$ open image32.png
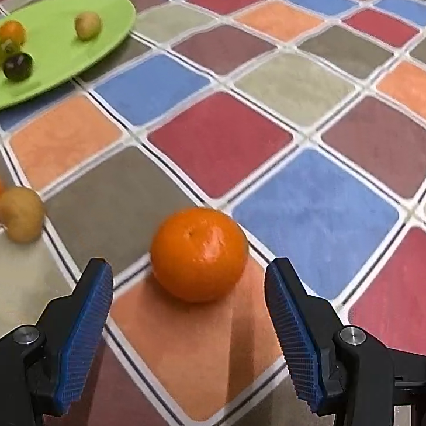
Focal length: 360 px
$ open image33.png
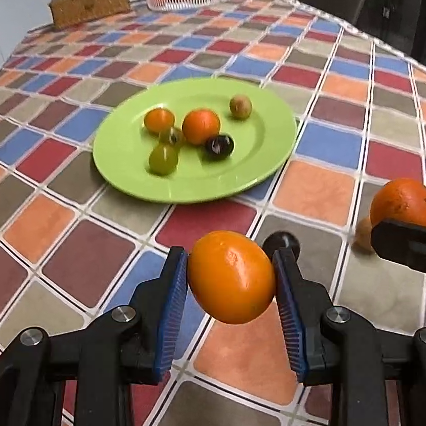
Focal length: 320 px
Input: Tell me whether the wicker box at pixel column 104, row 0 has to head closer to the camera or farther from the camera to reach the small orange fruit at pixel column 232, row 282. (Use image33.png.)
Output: closer
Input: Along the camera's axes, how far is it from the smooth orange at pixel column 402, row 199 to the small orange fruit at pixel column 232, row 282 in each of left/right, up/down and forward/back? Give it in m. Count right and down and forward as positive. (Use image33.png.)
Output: -0.079, 0.024, -0.030
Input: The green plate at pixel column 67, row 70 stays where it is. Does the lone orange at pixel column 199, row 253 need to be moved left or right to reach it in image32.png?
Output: left
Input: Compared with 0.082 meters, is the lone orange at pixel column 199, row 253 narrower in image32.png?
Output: yes
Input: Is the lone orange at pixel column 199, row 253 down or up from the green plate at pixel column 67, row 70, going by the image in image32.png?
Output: down
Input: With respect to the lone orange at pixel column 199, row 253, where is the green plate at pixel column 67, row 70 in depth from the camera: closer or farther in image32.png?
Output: farther
